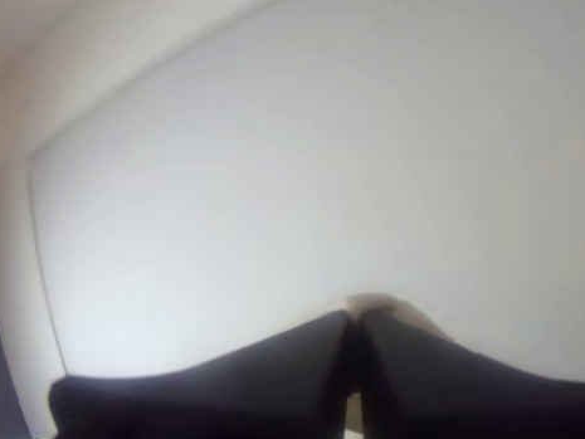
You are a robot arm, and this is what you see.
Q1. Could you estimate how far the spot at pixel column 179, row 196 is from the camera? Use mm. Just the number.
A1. 900

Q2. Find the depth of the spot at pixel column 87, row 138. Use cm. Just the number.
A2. 104.6

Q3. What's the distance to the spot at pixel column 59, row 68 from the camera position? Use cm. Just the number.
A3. 108.5

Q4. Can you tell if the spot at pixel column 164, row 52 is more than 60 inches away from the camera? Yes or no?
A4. no

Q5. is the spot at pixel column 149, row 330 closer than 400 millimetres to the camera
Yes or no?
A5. no

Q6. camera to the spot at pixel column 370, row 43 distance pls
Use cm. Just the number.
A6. 70.1

